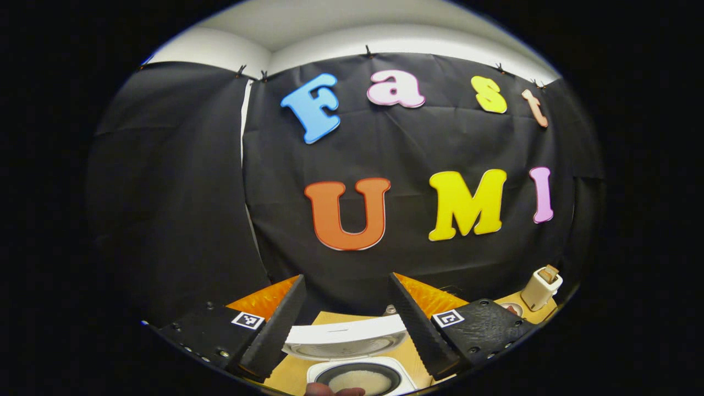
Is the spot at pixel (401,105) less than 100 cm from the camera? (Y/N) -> Y
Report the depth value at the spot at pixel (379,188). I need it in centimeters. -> 65.0
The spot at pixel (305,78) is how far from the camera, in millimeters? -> 649
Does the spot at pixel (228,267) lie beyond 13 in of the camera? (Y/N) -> Y
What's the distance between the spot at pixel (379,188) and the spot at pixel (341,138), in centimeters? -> 27.3
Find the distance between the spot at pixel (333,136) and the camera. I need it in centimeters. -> 66.9
